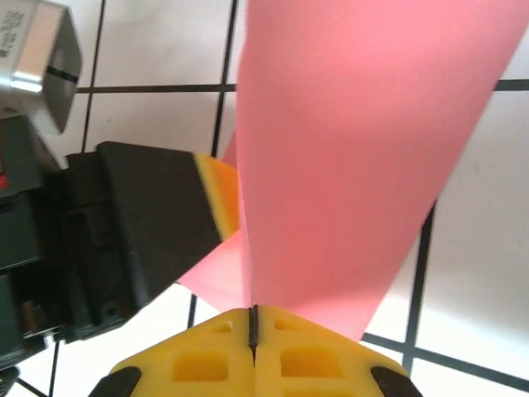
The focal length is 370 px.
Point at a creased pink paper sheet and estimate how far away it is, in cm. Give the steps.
Pixel: (373, 63)
Edges: (238, 103), (458, 156)
Apparent span = √((458 − 238)² + (156 − 103)²) = 226 px
Actual span ≈ 9.5 cm
Distance from the camera = focal length × actual span ÷ apparent span = 370 × 9.5 ÷ 226 = 15.6 cm
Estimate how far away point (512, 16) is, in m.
0.13
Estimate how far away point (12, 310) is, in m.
0.09
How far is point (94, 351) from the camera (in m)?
0.22
